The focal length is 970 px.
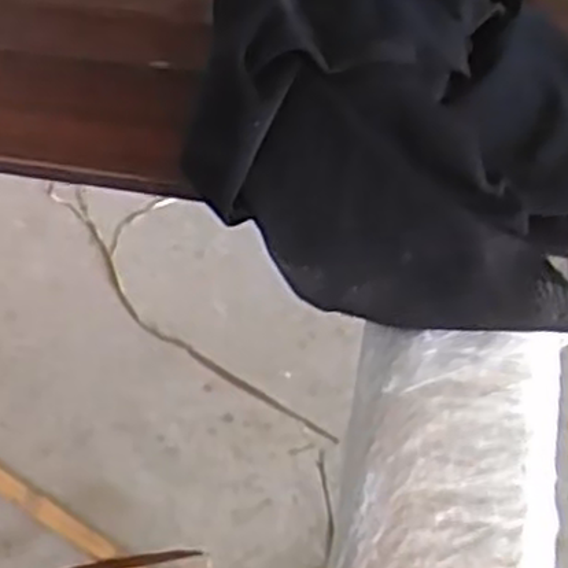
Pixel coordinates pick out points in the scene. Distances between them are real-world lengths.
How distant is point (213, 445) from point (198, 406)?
0.205 feet

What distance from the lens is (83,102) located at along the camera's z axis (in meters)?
0.347

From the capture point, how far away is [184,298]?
139.0 cm

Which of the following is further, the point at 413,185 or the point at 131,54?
the point at 131,54

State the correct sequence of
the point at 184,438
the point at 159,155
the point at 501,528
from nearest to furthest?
the point at 501,528
the point at 159,155
the point at 184,438

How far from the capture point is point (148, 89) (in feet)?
1.146

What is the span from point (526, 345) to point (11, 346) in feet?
3.674

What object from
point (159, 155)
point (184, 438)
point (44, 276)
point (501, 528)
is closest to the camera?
point (501, 528)

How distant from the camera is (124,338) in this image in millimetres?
1340

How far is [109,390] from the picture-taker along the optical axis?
1301 mm

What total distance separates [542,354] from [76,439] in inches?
39.14

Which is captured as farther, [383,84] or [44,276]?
[44,276]

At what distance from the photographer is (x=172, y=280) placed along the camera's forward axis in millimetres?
1403

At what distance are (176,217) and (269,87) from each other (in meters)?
1.201

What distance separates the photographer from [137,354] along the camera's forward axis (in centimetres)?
132.9

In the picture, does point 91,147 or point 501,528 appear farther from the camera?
point 91,147

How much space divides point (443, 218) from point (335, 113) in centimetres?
4.5

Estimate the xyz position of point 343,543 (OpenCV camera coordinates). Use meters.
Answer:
(0.017, 0.075, 0.282)

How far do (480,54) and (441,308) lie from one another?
0.083 metres

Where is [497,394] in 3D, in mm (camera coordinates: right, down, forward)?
(65, 34, 299)

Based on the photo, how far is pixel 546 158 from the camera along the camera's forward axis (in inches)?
12.50

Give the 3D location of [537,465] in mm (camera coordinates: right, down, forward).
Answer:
(76, 55, 297)

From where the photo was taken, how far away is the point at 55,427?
124.8 centimetres
